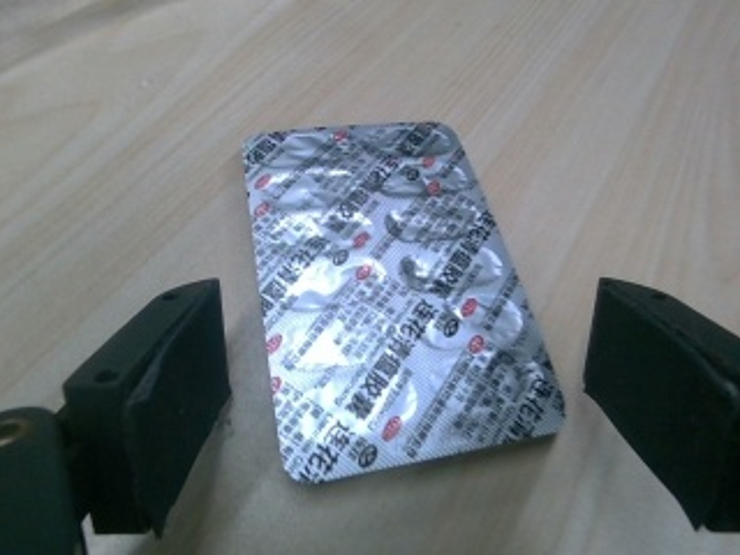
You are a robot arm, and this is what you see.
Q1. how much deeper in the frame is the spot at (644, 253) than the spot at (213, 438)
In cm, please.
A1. The gap is 3.7 cm.

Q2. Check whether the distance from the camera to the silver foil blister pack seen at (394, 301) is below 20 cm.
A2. Yes

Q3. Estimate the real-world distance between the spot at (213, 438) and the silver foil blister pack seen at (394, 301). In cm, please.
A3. I get 4.6 cm.

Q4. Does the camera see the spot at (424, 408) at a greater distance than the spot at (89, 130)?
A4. No

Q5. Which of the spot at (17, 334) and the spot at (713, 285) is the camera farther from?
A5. It's the spot at (713, 285).

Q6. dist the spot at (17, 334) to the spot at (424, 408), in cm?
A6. It comes to 8.6 cm.

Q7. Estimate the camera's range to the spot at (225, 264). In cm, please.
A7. Depth: 11.7 cm.

